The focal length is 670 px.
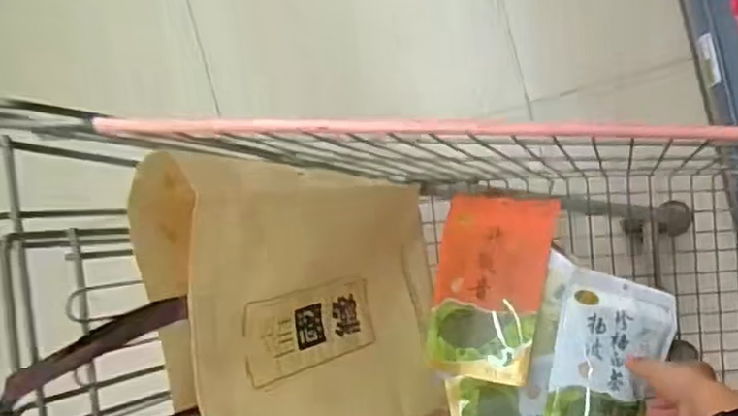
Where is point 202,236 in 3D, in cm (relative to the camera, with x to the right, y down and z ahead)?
(-13.1, 2.6, 57.7)

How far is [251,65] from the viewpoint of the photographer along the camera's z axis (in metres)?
1.419

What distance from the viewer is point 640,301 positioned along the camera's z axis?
743 millimetres

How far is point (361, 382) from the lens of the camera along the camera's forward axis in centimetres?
73.3

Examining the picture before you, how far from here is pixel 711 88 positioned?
1009 millimetres

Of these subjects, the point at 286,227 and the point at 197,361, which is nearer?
the point at 197,361

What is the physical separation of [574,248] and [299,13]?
2.776 ft

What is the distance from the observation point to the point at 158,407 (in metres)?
0.586

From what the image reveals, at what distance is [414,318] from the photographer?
0.802 meters

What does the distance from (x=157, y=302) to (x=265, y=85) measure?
0.886 metres

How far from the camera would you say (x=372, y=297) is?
29.99 inches

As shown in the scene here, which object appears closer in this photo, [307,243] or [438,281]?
[307,243]

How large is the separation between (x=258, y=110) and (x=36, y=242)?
0.917 meters

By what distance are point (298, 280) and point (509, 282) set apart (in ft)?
0.781

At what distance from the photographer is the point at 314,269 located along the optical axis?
0.698 meters

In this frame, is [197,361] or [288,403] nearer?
[197,361]

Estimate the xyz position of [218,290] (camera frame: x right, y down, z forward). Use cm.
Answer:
(-12.4, 7.2, 59.3)

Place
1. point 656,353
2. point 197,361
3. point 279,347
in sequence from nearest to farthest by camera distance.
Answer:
point 197,361
point 279,347
point 656,353

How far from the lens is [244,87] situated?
1419mm

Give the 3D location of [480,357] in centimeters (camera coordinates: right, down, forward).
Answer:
(12.6, 17.1, 74.2)

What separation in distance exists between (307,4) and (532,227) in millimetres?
845

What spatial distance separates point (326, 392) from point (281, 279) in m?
0.133

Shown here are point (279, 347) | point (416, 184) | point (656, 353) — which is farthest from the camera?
point (416, 184)
